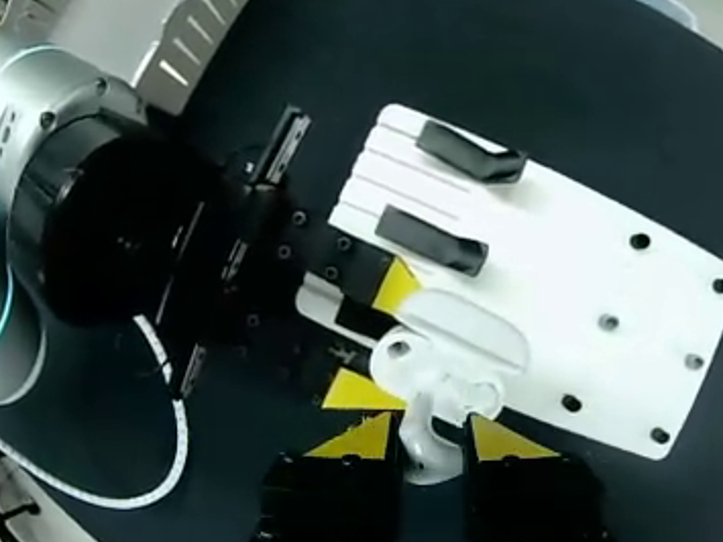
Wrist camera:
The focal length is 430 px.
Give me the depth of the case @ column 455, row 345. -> 5.5 inches
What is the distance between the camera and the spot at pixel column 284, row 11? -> 12.4 inches
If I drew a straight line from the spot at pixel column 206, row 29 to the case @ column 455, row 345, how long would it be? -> 12.4 inches
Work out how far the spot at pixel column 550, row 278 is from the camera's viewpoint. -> 10.3 inches
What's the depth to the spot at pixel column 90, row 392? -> 13.7 inches
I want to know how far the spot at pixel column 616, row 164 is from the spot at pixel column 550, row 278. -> 3.9 inches
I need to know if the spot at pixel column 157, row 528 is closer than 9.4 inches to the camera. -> no
